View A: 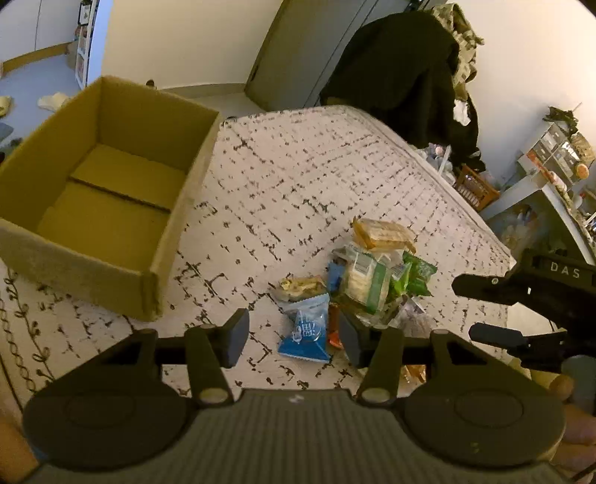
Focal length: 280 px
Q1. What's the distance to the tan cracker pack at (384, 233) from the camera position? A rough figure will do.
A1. 317 mm

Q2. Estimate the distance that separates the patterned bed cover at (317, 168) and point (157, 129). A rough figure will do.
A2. 254 mm

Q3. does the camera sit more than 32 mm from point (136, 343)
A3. yes

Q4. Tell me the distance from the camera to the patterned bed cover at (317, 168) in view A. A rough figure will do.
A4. 429 mm

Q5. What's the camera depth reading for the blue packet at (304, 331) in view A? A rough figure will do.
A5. 229 mm

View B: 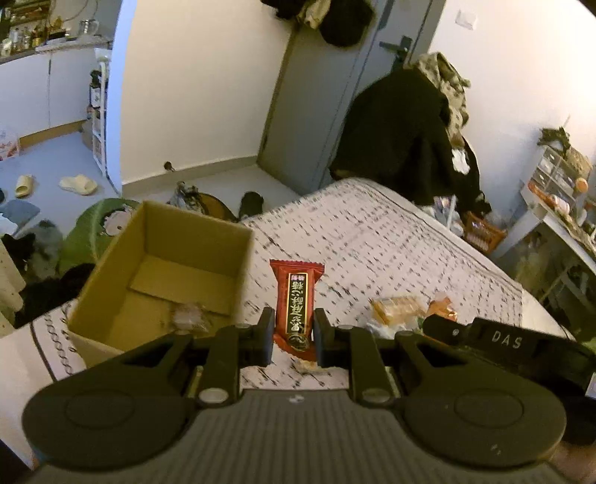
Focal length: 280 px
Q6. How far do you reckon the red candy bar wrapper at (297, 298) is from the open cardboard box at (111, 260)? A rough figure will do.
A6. 226 mm

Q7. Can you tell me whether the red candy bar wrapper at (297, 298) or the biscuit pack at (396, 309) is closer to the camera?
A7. the red candy bar wrapper

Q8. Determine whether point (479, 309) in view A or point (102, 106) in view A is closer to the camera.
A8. point (102, 106) in view A

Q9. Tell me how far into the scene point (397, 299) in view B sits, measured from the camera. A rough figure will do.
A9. 386 mm

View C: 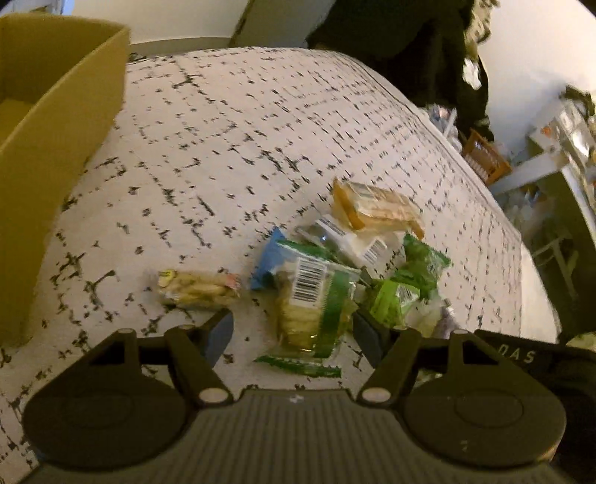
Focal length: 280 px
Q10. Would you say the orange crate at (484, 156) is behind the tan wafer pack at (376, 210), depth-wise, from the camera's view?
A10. yes

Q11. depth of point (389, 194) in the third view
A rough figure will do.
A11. 223 mm

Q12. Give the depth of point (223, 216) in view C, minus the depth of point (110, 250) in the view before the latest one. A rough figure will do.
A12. -53 mm

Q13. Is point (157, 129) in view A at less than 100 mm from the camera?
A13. no

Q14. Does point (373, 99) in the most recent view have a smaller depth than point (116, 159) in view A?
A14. no

